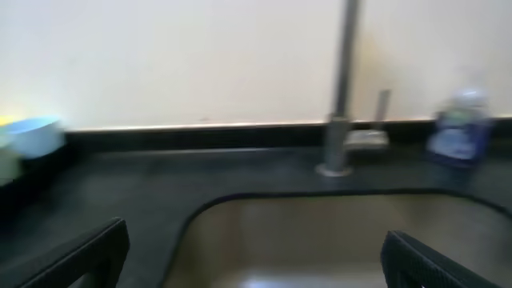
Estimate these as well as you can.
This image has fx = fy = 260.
How far ahead of the fingertips is the faucet, measured along the gripper's pointing direction? Tell me briefly.
The faucet: 28.1 cm.
Which way should I jog the tool to line it up with the faucet, left or right? Tell me briefly.
right
